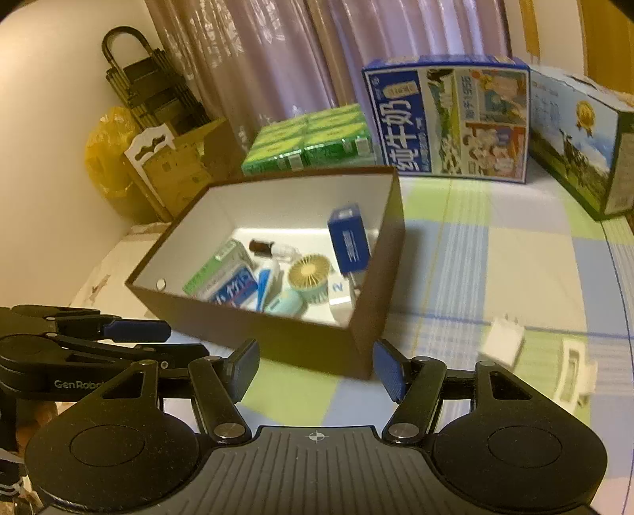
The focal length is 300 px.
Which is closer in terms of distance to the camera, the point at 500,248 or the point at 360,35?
the point at 500,248

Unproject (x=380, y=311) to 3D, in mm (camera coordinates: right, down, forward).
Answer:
(70, 59, 319)

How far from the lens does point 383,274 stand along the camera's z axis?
0.317m

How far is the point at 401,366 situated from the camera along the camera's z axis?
0.311 feet

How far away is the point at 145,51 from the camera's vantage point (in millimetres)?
1367

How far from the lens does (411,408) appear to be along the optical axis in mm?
64

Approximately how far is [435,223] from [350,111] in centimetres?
37.8

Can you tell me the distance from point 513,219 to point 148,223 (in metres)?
1.727

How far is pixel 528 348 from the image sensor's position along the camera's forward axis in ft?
0.860

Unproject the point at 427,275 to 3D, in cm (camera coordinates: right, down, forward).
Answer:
(14.9, 2.3, 38.2)

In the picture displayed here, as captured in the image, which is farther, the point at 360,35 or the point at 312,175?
the point at 360,35

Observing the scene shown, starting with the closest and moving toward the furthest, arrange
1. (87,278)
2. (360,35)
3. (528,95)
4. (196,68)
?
(528,95) < (360,35) < (87,278) < (196,68)

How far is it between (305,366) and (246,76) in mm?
1689

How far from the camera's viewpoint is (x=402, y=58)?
1.394 feet

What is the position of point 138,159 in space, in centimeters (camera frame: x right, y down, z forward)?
(-89.0, -50.5, 123.7)

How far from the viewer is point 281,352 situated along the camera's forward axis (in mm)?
316

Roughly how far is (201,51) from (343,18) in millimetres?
912

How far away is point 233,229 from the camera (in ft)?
1.937

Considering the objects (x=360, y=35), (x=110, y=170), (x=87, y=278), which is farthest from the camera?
(x=87, y=278)

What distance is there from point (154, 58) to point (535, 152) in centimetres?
209.3

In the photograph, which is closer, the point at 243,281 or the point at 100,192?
the point at 243,281

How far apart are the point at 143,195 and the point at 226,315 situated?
141.1cm

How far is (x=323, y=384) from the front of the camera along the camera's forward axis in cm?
31.5
